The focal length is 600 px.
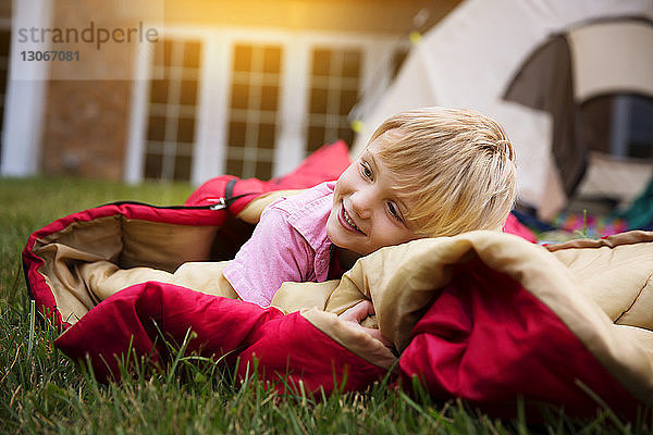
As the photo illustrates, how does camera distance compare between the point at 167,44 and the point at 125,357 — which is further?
the point at 167,44

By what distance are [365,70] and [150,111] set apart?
80.4 inches

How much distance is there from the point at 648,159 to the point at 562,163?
1.34 m

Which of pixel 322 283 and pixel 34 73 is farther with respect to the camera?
pixel 34 73

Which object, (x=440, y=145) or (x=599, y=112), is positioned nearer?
(x=440, y=145)

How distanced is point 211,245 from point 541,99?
241 centimetres

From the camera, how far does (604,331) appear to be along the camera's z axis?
56 centimetres

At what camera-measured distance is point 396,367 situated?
71cm

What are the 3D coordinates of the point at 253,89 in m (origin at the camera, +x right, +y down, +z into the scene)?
(-0.69, -1.20, 5.67)

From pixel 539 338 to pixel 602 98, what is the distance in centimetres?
391

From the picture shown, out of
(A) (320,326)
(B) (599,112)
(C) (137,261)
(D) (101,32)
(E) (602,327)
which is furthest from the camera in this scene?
(D) (101,32)

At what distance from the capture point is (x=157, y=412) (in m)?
0.60

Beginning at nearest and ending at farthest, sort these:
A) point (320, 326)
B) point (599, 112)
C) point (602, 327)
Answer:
point (602, 327) → point (320, 326) → point (599, 112)

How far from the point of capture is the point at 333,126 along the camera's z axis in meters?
5.60

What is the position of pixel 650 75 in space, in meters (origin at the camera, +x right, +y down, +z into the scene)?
(2.08, -0.91, 3.87)

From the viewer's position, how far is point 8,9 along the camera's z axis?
5.48m

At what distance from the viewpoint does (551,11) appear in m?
3.30

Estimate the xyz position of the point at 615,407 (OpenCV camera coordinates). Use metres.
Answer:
(0.28, 0.18, 0.58)

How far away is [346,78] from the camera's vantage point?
18.3ft

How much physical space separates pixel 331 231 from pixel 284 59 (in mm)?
4880

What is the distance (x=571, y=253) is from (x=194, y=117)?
5046 mm

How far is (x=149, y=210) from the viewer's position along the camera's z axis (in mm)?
1094

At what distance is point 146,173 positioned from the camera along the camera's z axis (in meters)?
5.61
